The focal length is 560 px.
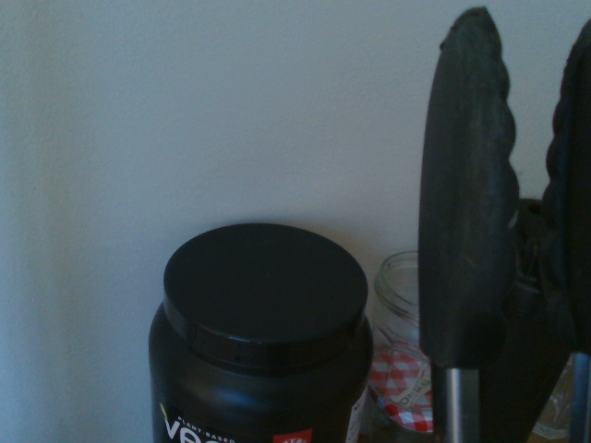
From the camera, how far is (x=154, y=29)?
287 millimetres

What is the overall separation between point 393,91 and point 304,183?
81 mm

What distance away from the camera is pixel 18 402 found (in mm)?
385

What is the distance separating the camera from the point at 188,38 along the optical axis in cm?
29.4

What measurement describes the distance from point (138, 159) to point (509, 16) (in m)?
0.245

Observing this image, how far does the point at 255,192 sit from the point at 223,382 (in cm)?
12.8

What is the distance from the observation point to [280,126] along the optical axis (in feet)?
1.114

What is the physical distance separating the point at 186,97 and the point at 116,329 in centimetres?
17.0

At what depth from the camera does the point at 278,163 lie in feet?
1.157

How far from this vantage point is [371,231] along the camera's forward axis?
0.407 metres

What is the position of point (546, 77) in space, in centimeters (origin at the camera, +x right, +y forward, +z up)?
(17.1, 38.7, 9.5)

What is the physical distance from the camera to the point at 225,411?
277 mm

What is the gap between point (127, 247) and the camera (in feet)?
1.147

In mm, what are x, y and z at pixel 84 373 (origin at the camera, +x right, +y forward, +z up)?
(-147, 391, -109)

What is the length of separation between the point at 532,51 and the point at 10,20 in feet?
1.015

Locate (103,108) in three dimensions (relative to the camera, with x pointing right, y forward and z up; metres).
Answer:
(-0.102, 0.299, 0.057)

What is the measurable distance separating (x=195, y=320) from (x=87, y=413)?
0.198 m

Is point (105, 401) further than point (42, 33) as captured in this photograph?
Yes

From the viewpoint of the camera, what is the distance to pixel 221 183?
34.7 centimetres
